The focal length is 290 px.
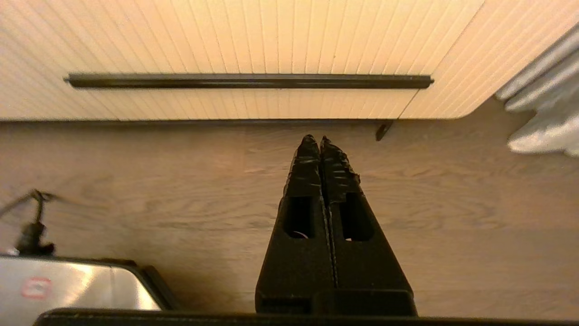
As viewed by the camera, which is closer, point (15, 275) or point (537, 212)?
point (15, 275)

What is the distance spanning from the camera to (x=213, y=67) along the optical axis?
1.504 ft

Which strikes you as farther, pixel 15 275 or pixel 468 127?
pixel 468 127

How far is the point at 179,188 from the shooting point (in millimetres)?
692

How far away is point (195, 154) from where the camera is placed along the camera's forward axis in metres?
0.72

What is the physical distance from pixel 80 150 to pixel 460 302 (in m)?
0.96

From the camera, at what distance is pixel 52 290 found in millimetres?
384

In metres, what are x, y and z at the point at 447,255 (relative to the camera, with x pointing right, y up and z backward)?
(0.340, -0.200, -0.630)

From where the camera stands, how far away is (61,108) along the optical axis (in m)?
0.57

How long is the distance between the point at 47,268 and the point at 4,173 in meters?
0.54

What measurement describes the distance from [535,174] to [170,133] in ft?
2.98

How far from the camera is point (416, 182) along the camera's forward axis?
692 mm

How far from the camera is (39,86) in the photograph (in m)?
0.50

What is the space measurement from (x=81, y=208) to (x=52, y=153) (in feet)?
0.63

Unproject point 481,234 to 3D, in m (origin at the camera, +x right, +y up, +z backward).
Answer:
(0.423, -0.158, -0.643)

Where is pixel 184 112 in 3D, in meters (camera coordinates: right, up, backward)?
(-0.221, 0.105, -0.599)

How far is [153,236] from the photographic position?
65.0 centimetres

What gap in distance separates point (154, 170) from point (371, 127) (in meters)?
0.56

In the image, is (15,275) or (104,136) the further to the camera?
(104,136)

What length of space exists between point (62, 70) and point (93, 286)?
1.125 ft

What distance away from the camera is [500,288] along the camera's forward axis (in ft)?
1.98
